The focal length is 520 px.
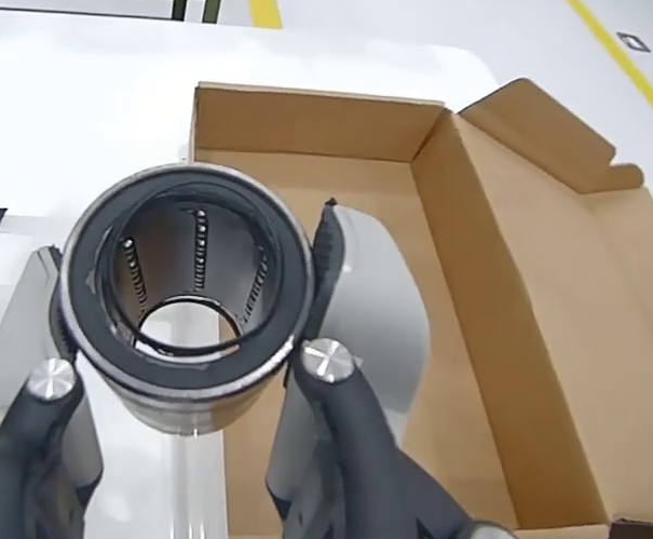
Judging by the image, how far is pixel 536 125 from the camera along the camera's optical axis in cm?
49.3

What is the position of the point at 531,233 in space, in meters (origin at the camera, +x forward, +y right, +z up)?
(0.428, 0.152, 0.027)

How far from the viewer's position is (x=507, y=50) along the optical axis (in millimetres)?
2015

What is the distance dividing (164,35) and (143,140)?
15.5 centimetres

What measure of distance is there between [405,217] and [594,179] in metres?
0.226

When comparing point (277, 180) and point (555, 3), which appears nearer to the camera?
point (277, 180)

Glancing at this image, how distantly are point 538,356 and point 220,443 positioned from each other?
219mm

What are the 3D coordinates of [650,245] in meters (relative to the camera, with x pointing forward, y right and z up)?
(0.553, 0.305, 0.023)

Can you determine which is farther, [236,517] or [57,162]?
[57,162]

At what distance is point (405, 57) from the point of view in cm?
60.0

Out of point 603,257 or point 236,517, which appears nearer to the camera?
point 236,517

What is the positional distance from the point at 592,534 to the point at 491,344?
13.2 centimetres

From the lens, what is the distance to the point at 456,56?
2.059ft

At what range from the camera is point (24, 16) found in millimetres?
470

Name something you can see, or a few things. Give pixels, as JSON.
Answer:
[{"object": "metal cylindrical bearing", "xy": [188, 305]}]

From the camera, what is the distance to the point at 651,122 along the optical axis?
201.7 centimetres

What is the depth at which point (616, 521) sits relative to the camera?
303 millimetres

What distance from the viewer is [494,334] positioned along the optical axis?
39.0 cm
